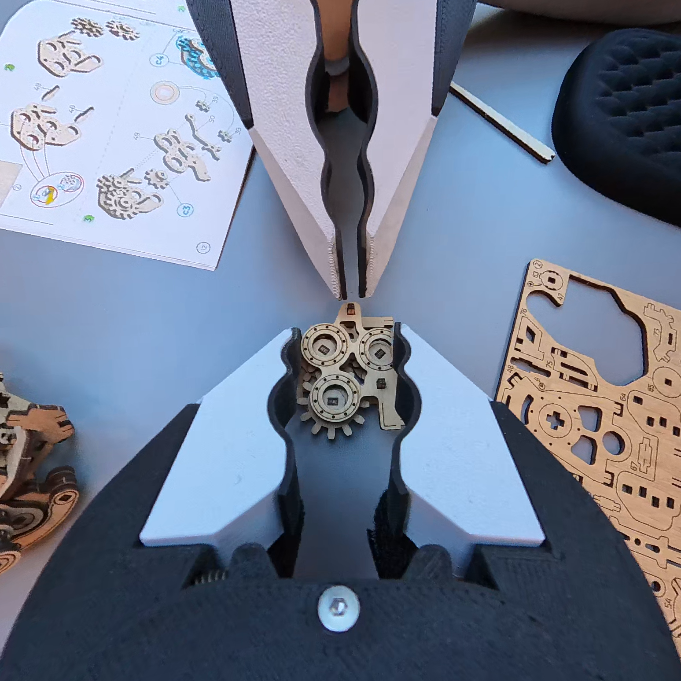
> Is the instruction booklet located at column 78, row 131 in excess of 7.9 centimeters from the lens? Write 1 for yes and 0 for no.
1
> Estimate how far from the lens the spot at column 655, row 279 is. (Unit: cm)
18.7 centimeters
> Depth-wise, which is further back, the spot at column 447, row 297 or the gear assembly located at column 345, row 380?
the spot at column 447, row 297
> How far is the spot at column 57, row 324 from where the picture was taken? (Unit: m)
0.159 meters
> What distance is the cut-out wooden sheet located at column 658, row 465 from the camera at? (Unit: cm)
15.0 centimeters
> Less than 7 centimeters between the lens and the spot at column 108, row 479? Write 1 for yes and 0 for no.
0
